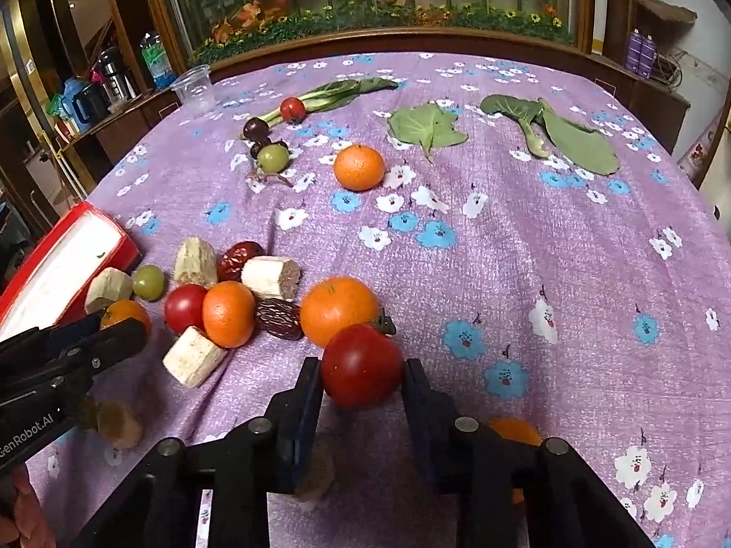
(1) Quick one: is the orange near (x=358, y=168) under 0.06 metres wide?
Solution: Yes
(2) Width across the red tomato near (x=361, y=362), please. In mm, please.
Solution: Approximately 30 millimetres.
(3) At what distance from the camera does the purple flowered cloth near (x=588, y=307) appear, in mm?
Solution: Approximately 144 millimetres.
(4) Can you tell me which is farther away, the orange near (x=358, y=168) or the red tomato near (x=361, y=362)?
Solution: It would be the orange.
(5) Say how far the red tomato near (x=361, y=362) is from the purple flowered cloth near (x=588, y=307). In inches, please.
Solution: 5.4 inches
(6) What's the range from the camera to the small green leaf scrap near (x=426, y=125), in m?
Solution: Somewhere near 0.258 metres.
